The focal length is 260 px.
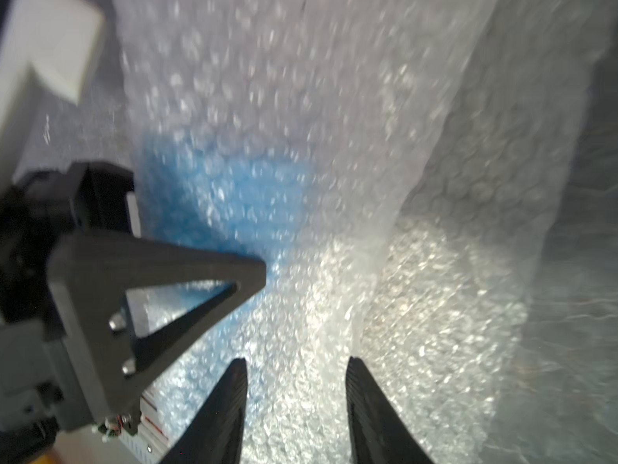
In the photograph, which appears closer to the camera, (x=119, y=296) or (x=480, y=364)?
(x=119, y=296)

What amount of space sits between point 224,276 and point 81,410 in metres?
0.06

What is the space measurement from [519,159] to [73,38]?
17.5 cm

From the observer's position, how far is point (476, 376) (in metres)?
0.15

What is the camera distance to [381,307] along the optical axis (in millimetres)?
169

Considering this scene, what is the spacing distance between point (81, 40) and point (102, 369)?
0.309 feet

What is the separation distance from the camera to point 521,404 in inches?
5.75

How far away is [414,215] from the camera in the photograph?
15.1 cm

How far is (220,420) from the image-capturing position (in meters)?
0.07

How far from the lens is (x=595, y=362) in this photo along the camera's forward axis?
13.0cm

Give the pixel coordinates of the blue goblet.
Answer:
[201,180]

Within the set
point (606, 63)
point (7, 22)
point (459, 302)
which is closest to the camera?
point (7, 22)

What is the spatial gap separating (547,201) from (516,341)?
0.219 ft

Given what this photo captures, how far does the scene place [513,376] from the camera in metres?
0.14

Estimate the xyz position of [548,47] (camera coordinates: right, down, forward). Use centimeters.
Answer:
(10.1, -7.2, 11.5)

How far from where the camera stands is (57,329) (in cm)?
7.8

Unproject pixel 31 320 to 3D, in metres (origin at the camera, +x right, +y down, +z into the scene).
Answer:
(-0.084, 0.025, 0.075)

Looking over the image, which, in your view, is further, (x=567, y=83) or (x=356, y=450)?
(x=567, y=83)
